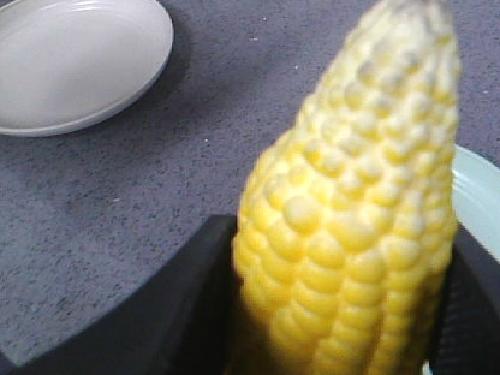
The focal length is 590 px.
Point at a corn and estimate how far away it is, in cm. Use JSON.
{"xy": [344, 238], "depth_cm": 9.1}
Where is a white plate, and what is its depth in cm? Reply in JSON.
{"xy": [61, 58], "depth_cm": 56.3}
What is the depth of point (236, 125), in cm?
50.6
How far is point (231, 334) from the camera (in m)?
0.104
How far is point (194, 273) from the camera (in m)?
0.090
